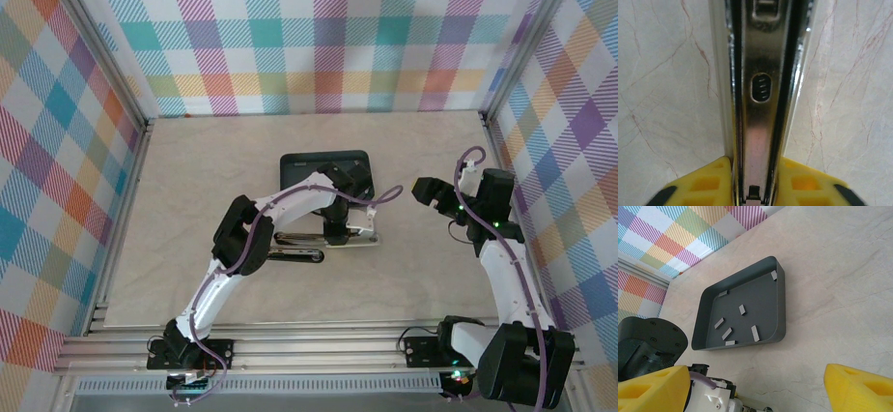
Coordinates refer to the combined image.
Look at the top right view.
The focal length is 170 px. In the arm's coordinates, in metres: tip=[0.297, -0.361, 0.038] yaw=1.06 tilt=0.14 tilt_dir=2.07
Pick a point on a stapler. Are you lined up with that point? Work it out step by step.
Stapler: pixel (761, 64)
Spot straight below the gripper: (754, 167)
Gap right in the picture ≈ 0.001 m
Gap up in the picture ≈ 0.058 m
Picture right, in the arm's axes = (cos(yaw), sin(yaw)) = (cos(1.06), sin(1.06)) = (0.489, 0.872)
Picture up, in the arm's axes = (-sin(yaw), cos(yaw)) = (-0.872, 0.489)
Move = gap right × picture right + gap up × picture up = 0.001 × (0.489, 0.872) + 0.058 × (-0.872, 0.489) = (-0.050, 0.029) m
Goal = tip + move = (0.297, -0.361) + (-0.050, 0.029) = (0.247, -0.332) m
Distance to move = √((-0.050)² + 0.029²) = 0.058 m
Lined up (within 0.02 m)? 0.058 ≥ 0.02, so no
